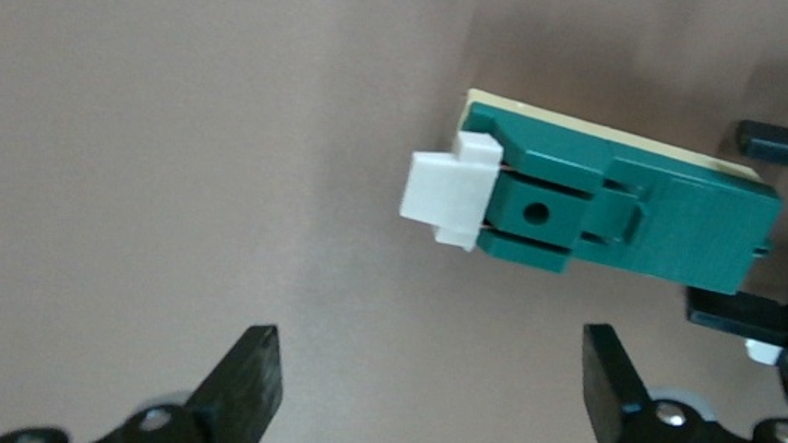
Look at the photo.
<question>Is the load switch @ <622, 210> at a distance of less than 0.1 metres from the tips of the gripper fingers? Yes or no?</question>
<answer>yes</answer>
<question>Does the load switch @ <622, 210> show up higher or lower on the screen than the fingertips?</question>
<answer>higher</answer>
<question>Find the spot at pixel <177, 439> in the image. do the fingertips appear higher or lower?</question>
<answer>higher</answer>
